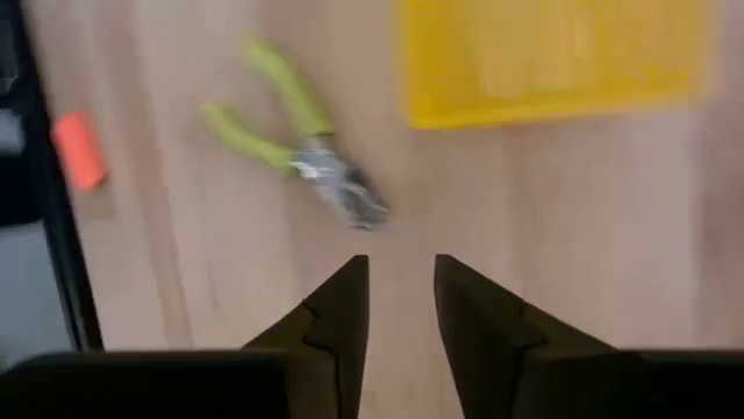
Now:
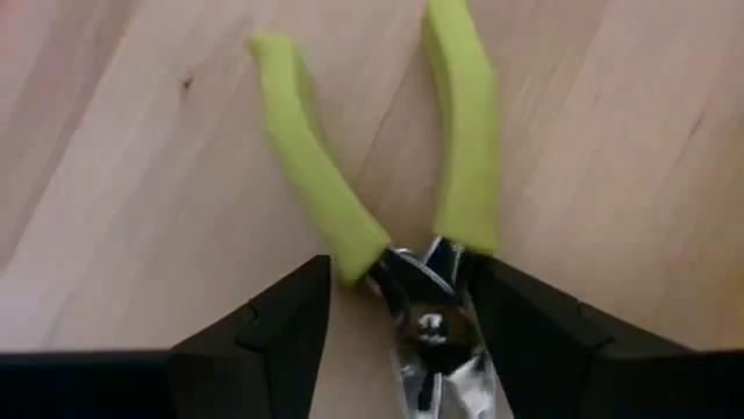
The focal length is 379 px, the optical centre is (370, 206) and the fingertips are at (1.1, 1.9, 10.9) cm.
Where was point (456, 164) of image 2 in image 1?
[289, 110]
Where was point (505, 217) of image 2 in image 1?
[327, 110]
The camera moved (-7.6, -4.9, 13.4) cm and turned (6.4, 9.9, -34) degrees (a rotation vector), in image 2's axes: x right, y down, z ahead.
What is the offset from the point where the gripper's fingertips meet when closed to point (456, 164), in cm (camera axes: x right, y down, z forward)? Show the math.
In image 1: (289, 110)
Lens distortion: small
Corrected for the turn = (289, 110) rotated by (-6.4, -9.9, 34) degrees = (282, 101)
Shift in x = 282 − 456 = -174 px
Pixels from centre = 282 − 370 = -88 px
Depth = (focal length × move right − pixels from centre × move ahead) ÷ shift = (379 × (-7.6) − (-88) × 13.4) ÷ (-174) = (-2880.4 − (-1179.2)) ÷ (-174) = -1701.2 ÷ (-174) = 9.8 cm
Right of the camera = (x − centre x) × depth ÷ focal length = (456 − 370) × 9.8 ÷ 379 = 2.2 cm
Down from the camera = (y − centre y) × depth ÷ focal length = (164 − 206) × 9.8 ÷ 379 = -1.1 cm
Offset = (right, down, depth) − fingertips = (2.2, -1.1, 9.8) − (1.1, 1.9, 10.9) = (1.1, -3.0, -1.1) cm
Would closing now pinch that exact spot? no
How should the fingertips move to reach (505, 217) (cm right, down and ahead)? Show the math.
In image 1: (327, 110)
Lens distortion: small
Corrected for the turn = (327, 110) rotated by (-6.4, -9.9, 34) degrees = (314, 124)
Shift in x = 314 − 505 = -191 px
Pixels from centre = 314 − 370 = -56 px
Depth = (focal length × move right − pixels from centre × move ahead) ÷ shift = (379 × (-7.6) − (-56) × 13.4) ÷ (-191) = (-2880.4 − (-750.4)) ÷ (-191) = -2130 ÷ (-191) = 11.2 cm
Right of the camera = (x − centre x) × depth ÷ focal length = (505 − 370) × 11.2 ÷ 379 = 4.0 cm
Down from the camera = (y − centre y) × depth ÷ focal length = (217 − 206) × 11.2 ÷ 379 = 0.3 cm
Offset = (right, down, depth) − fingertips = (4.0, 0.3, 11.2) − (1.1, 1.9, 10.9) = (2.9, -1.6, 0.3) cm
Would closing now pinch that exact spot? maybe
